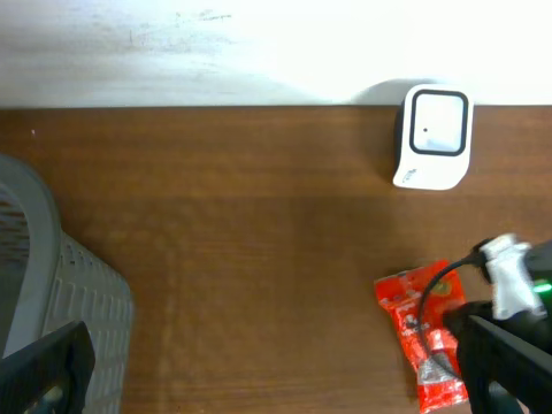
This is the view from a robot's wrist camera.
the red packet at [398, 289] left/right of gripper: right
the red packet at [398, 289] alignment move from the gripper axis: 15.2 cm right / 22.9 cm down
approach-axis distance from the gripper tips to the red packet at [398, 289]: 30.9 cm
